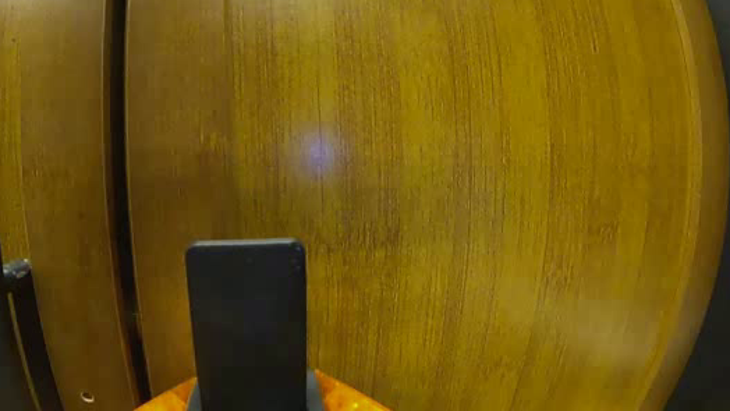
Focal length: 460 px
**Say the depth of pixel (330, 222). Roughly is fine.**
14 cm.

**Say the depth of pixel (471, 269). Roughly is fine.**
16 cm.

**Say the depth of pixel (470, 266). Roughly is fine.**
16 cm.

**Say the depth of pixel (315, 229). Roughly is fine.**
14 cm.

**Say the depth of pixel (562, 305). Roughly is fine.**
17 cm.

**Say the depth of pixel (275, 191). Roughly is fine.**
14 cm.

